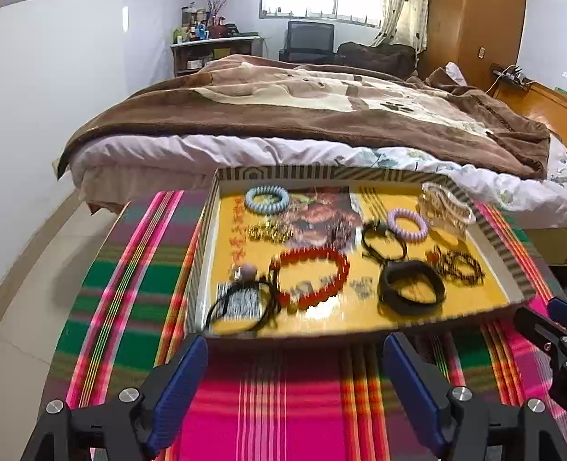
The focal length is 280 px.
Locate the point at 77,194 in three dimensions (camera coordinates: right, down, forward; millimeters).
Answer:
(-1107, -221, 1222)

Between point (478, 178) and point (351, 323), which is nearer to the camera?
point (351, 323)

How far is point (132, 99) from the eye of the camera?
68.5 cm

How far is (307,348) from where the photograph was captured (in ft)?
0.625

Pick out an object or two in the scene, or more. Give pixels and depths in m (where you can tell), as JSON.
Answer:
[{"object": "purple coil tie", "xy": [409, 224]}, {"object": "brown blanket", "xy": [315, 107], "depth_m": 0.835}, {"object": "light blue coil tie", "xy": [267, 200]}, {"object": "black cord", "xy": [241, 307]}, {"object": "plaid cloth", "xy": [282, 436], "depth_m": 0.149}, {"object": "red bead bracelet", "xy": [312, 276]}]

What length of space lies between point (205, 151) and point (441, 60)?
7.195 feet

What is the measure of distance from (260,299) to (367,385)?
11.2cm

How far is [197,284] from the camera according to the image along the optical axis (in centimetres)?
22.0

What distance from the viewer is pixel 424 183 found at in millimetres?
371

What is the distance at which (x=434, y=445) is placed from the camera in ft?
0.177

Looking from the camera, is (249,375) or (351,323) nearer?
(249,375)

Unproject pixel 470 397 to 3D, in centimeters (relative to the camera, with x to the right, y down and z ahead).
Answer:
(5.7, 5.0, 6.1)

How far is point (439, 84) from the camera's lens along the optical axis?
1.568 metres

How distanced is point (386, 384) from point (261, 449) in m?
0.102

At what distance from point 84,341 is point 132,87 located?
1989 millimetres

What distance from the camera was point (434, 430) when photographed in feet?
0.187

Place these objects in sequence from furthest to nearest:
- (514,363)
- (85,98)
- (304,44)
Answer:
(304,44) → (85,98) → (514,363)

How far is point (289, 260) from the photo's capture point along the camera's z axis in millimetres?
265
